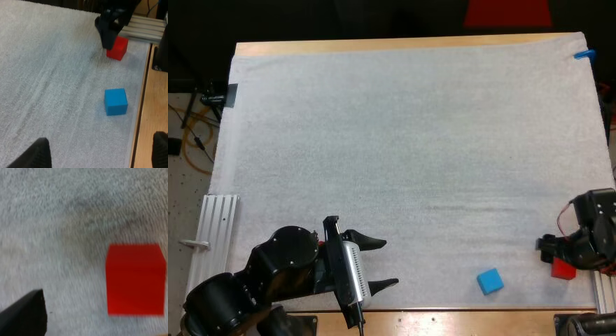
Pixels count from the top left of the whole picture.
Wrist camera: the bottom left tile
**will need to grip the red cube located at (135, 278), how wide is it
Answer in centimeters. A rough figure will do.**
4 cm

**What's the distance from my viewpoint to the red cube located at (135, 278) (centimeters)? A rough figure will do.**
13 cm

